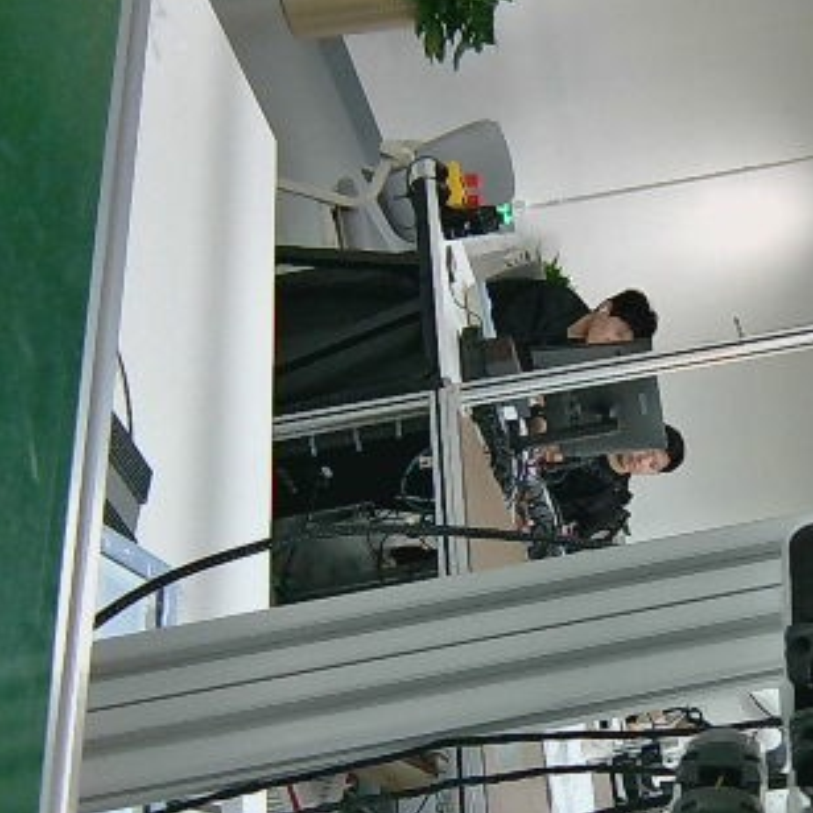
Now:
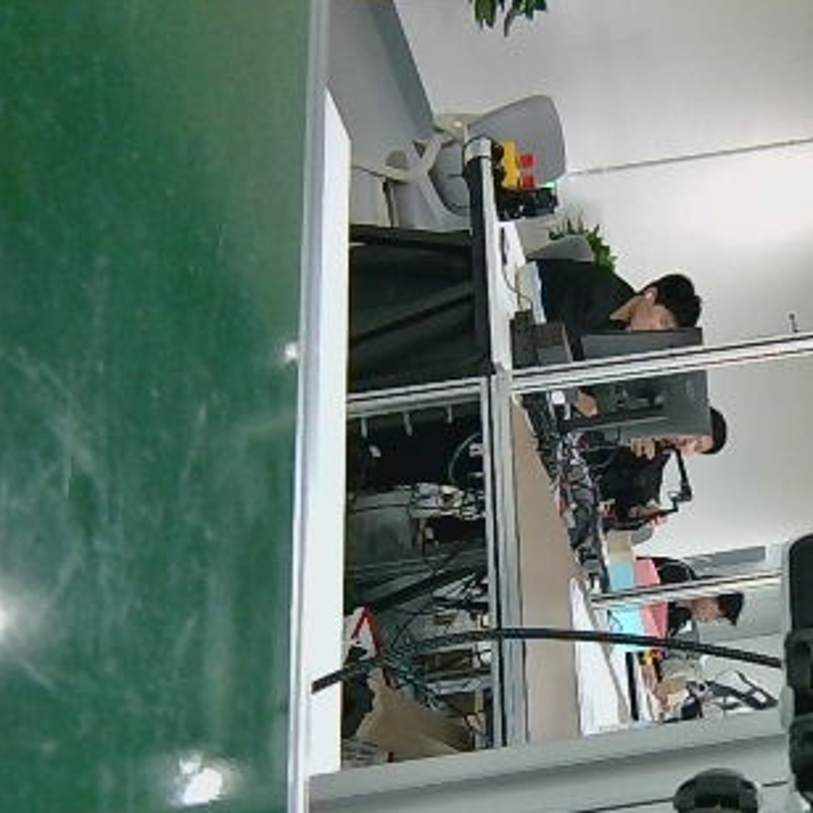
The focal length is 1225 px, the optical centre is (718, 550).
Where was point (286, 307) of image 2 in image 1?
[80, 126]
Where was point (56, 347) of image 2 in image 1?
out of view
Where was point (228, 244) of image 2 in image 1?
out of view
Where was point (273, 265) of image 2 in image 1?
[63, 81]
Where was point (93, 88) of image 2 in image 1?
out of view
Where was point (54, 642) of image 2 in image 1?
out of view
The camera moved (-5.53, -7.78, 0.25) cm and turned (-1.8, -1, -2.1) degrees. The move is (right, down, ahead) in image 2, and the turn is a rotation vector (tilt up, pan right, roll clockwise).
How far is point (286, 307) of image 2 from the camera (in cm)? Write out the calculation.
Match in image 1: (80, 126)
Lens distortion: small
Corrected for the turn = (80, 126) rotated by (1.8, 1, 2.1) degrees = (116, 63)
Parallax in y = 63 - 307 = -244 px
Pixels from centre = 63 - 550 = -487 px
Depth = (focal length · move down - pixels from centre · move ahead) / parallax = (1225 · (-7.78) - (-487) · 0.25) / (-244) = (-9530.5 - (-121.75)) / (-244) = -9408.75 / (-244) = 38.6 cm
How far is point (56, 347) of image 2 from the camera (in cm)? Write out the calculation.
Match in image 1: out of view, so can't triangulate
Estimated depth ≈ 23.1 cm
